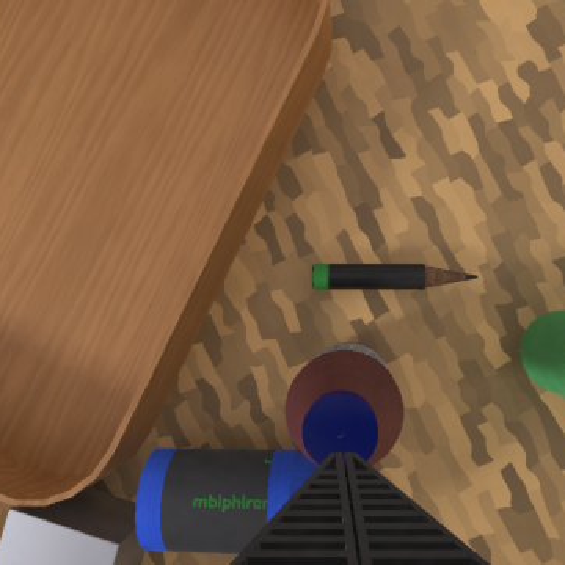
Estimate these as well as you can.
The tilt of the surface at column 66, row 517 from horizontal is 90°.
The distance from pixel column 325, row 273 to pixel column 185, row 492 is 161mm.
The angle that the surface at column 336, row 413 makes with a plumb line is 90°.
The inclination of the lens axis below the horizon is 81°.
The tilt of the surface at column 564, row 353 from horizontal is 89°.
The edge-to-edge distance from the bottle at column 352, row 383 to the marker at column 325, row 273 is 36mm.
